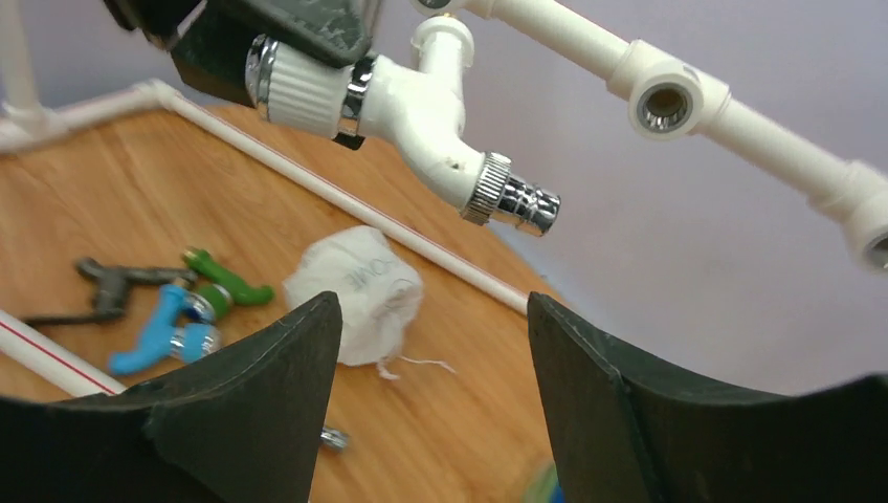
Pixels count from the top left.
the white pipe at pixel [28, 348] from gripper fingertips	0.415 m
